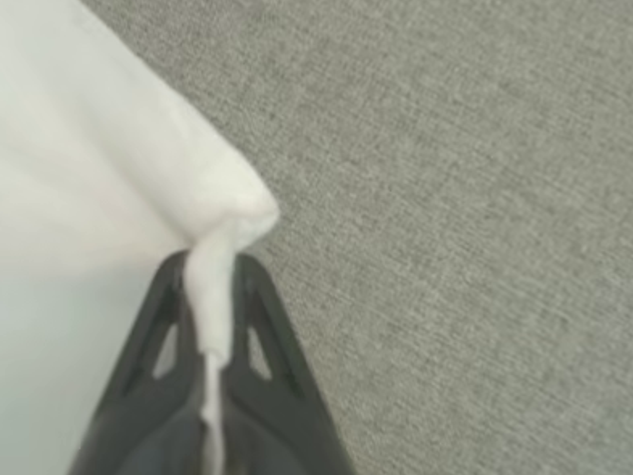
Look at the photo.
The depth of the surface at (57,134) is 5.0 in.
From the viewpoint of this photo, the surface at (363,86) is 7.7 in away.
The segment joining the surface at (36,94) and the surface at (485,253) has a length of 4.5 in.
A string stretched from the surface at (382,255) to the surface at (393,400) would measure 1.3 in.
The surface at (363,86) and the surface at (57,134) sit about 3.6 in from each other.
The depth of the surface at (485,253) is 7.8 in.
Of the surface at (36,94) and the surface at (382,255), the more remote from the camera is the surface at (382,255).
